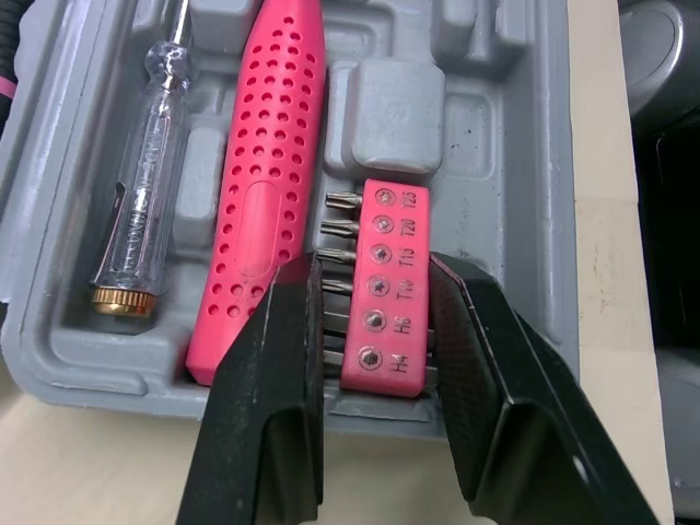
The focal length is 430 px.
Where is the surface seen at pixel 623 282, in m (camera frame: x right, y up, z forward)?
(0.081, -0.006, 0.125)

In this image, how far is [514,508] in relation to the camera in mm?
63

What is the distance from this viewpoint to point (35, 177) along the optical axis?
0.09 meters

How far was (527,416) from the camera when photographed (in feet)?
0.19

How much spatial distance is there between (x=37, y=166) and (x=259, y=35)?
61mm

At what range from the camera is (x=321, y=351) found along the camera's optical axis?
0.07 metres

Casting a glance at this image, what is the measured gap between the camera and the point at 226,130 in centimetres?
11.5

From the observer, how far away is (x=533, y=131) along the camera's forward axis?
10.8 cm

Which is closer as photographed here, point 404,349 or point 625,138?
point 404,349

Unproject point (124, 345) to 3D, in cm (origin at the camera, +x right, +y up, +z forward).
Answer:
(-4.9, -1.7, 9.1)

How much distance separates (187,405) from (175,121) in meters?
0.07

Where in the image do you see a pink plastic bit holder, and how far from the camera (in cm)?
[385, 301], 9.2 cm

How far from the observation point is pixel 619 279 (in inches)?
4.91

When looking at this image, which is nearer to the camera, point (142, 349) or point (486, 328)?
point (486, 328)

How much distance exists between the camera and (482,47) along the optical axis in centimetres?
11.8

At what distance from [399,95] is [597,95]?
0.221 feet

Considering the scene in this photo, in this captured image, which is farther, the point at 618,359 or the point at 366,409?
the point at 618,359
